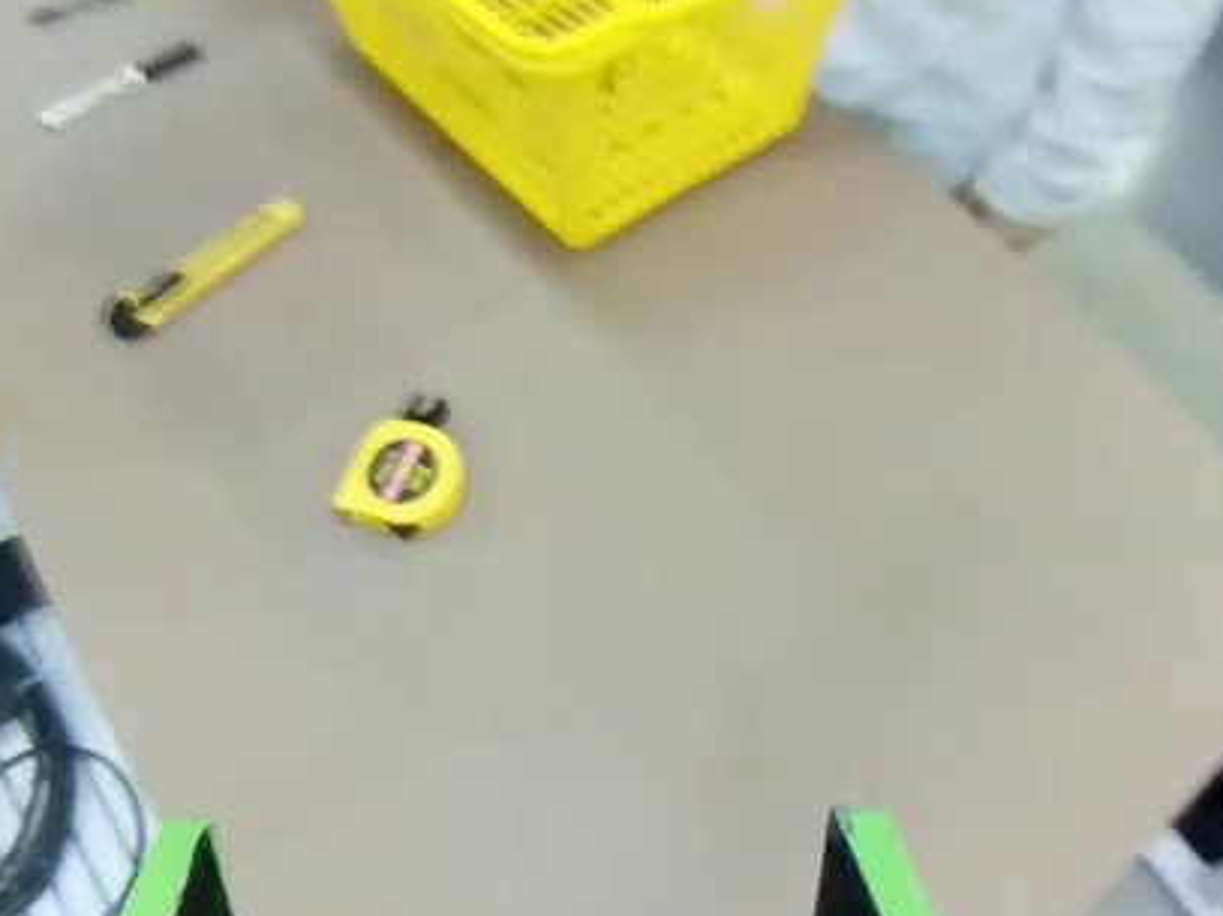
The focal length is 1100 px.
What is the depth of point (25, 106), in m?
0.888
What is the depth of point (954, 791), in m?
0.472
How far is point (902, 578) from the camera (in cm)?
52.4
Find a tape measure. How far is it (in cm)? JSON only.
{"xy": [404, 485], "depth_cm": 59.7}
